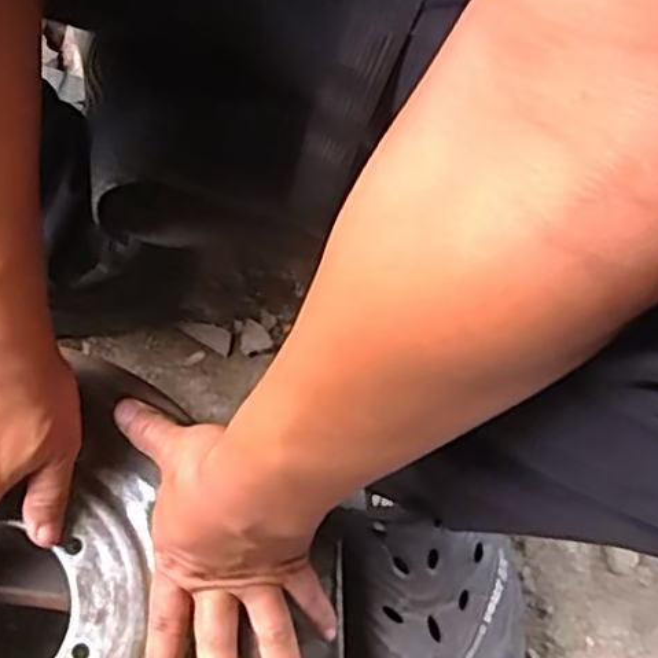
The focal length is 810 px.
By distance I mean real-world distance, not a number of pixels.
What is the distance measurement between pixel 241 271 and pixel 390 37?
0.327m

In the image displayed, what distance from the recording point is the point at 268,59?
0.375 metres

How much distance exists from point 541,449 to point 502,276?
0.289 feet

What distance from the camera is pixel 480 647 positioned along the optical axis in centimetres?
47.8

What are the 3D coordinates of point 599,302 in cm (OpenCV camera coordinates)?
(5.7, -0.5, 19.4)

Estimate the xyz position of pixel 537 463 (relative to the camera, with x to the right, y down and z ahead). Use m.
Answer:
(0.064, 0.045, 0.277)

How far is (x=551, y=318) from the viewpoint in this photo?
19.9 cm

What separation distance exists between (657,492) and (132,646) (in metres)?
0.284

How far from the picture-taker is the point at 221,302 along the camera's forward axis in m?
0.610

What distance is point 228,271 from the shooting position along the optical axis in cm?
62.1

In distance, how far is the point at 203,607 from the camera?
0.399 metres

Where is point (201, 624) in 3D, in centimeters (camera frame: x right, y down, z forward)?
(-6.7, 15.1, 39.6)

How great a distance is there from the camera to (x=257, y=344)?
0.601m

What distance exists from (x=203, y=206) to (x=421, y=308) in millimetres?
266

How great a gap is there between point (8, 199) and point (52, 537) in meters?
0.191

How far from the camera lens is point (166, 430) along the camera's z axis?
418 millimetres

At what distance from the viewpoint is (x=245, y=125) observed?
39.9 centimetres

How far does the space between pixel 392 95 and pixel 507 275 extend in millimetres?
154
